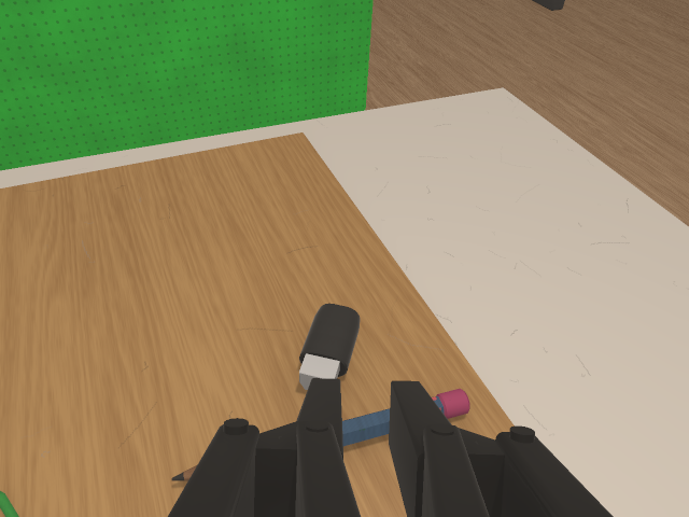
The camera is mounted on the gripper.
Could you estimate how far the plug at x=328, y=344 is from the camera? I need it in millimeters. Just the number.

231

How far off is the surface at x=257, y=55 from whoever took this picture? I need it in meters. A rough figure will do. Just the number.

0.66

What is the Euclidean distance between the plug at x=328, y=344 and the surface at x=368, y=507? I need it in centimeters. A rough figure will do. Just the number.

7

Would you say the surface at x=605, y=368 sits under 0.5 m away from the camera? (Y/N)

Y

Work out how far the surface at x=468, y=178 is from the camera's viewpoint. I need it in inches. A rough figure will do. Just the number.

14

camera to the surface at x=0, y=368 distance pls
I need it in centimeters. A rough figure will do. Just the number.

23

